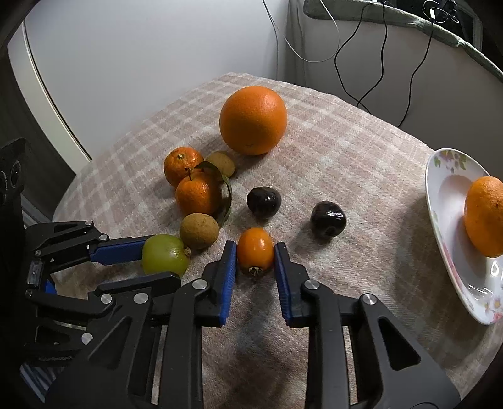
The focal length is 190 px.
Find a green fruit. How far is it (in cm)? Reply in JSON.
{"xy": [165, 253], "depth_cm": 10.7}
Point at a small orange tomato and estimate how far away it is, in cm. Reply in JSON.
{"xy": [255, 253], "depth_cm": 11.0}
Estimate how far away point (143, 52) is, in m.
0.228
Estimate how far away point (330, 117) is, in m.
0.212
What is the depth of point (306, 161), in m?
0.174
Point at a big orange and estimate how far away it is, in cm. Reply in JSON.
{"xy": [254, 114], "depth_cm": 14.9}
